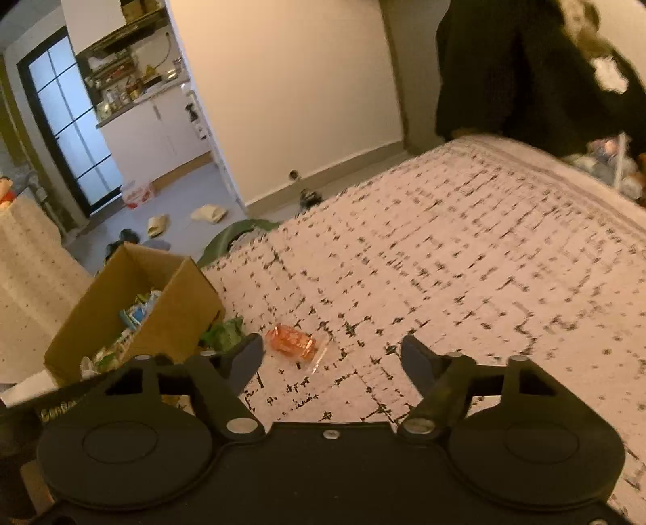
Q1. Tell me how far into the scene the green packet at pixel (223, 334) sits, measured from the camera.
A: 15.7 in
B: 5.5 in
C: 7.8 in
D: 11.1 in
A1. D

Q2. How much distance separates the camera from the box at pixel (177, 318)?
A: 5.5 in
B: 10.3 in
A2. B

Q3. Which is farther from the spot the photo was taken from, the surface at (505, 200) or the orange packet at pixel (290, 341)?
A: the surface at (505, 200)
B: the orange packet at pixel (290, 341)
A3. A

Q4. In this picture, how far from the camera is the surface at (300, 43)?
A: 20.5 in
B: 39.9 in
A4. B

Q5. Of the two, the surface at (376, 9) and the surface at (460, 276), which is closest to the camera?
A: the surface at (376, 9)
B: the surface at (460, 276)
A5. B

